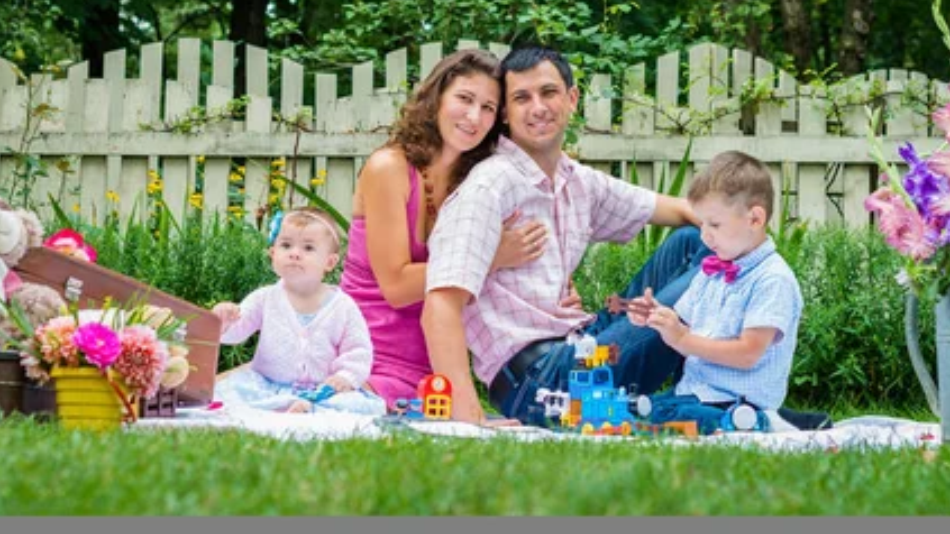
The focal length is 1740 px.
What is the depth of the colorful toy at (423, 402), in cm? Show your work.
Opposite edges: (390, 407), (451, 407)
True size ≈ 17.5 cm
Apparent size = 451 - 390 = 61 px
Distance = focal length · true size / apparent size = 1740 · 17.5 / 61 = 499.2 cm
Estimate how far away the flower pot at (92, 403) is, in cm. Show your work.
Opposite edges: (54, 403), (123, 404)
True size ≈ 18.5 cm
Apparent size = √((123 - 54)² + (404 - 403)²) = 69 px
Distance = focal length · true size / apparent size = 1740 · 18.5 / 69 = 466.5 cm
